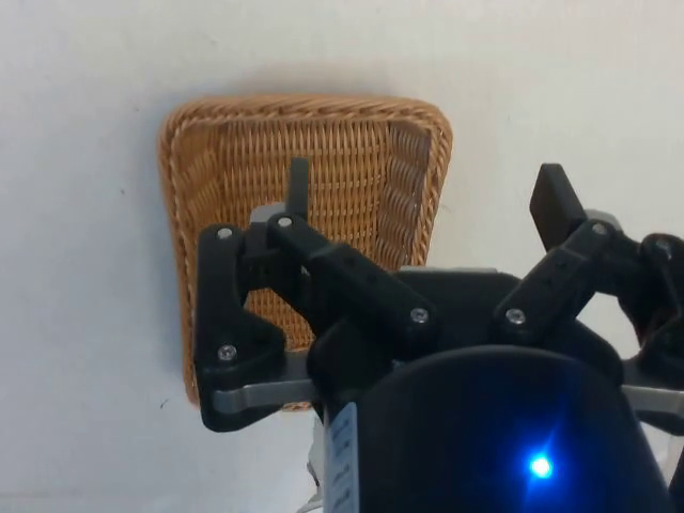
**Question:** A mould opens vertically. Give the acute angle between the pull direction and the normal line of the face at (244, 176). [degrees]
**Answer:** Around 5°.

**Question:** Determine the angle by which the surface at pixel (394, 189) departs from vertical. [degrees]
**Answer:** Around 19°.

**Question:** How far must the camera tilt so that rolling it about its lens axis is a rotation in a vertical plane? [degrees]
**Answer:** Around 51°.

